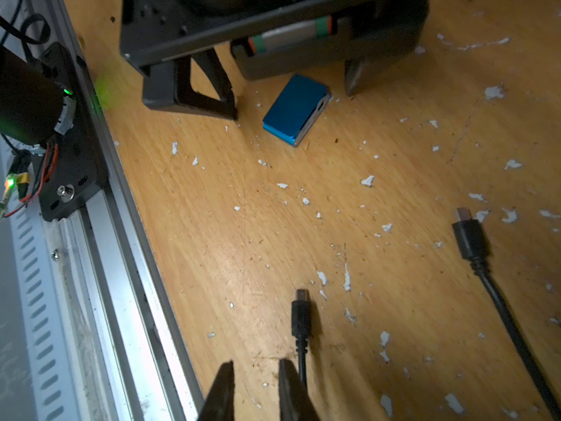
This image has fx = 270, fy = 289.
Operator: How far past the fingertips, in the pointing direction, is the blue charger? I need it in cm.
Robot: 13.5
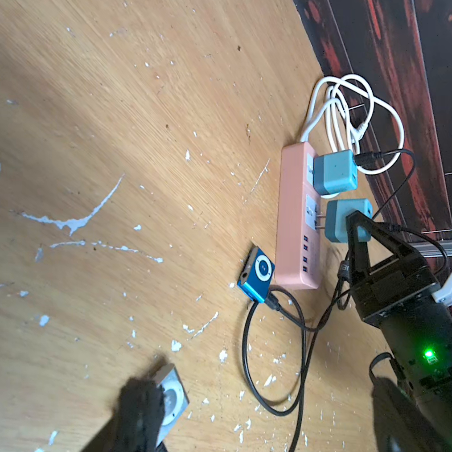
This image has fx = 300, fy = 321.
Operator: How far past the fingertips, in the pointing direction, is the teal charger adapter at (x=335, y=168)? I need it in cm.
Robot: 25.7
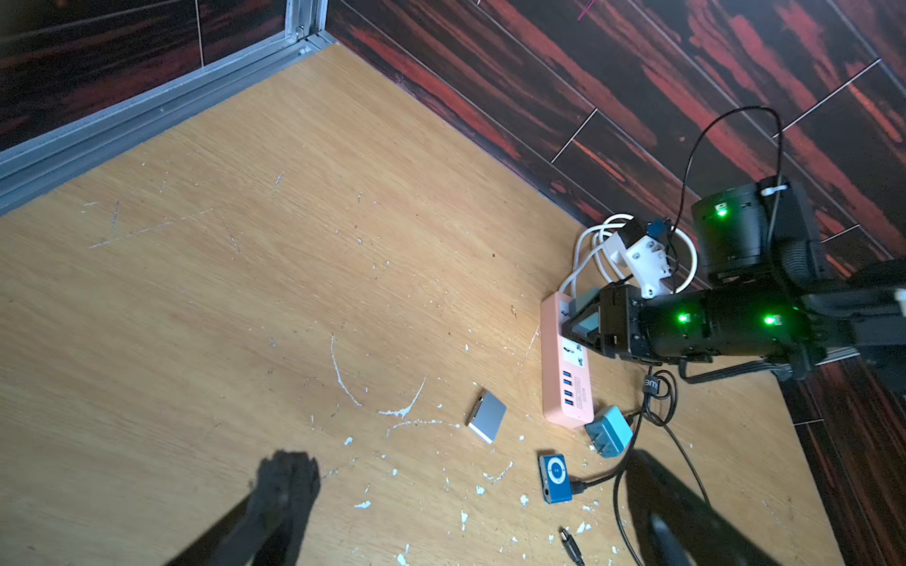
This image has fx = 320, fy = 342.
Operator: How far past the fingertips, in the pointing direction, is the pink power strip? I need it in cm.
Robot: 23.7
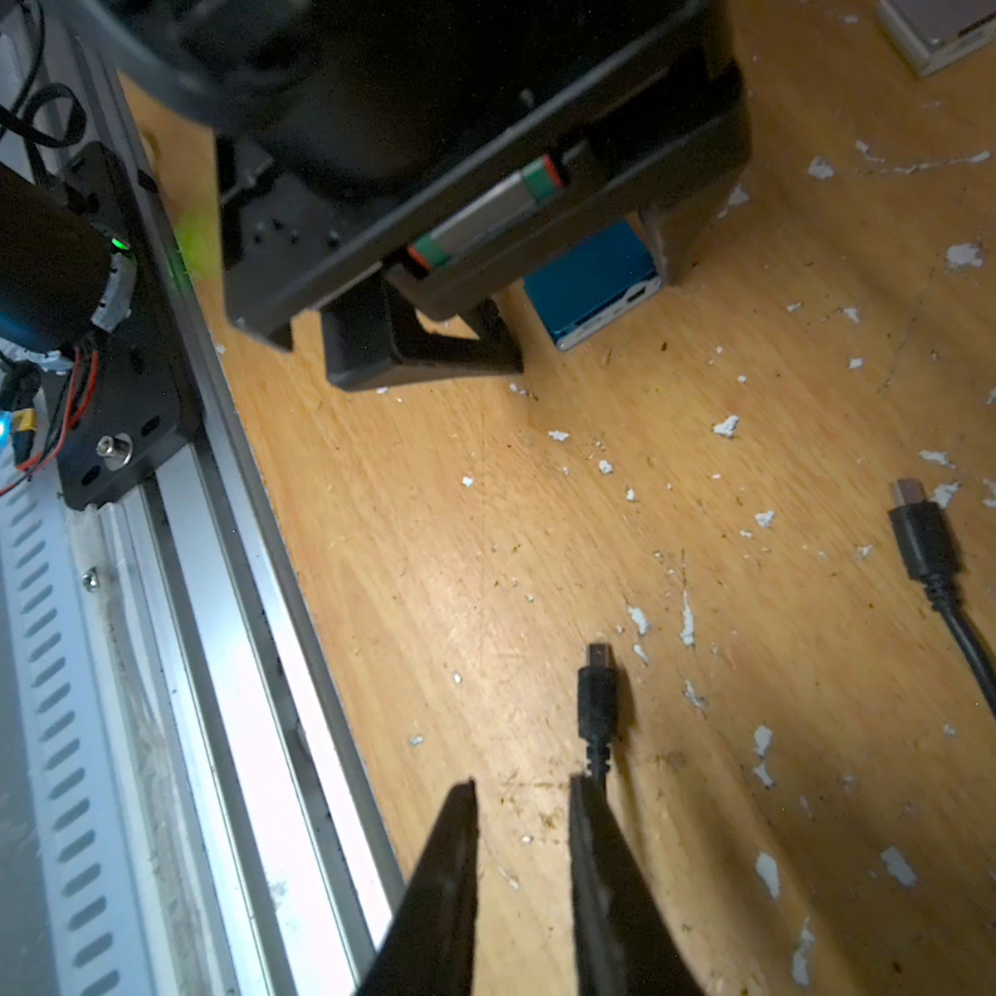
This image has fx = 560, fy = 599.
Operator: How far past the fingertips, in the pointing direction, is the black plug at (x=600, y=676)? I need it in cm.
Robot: 5.8
